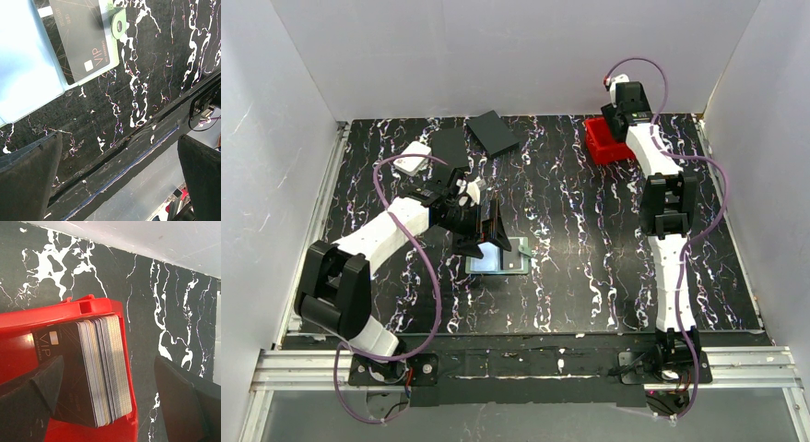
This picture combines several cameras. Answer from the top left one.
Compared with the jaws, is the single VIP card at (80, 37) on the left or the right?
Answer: Left
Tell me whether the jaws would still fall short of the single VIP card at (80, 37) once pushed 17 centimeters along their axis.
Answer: No
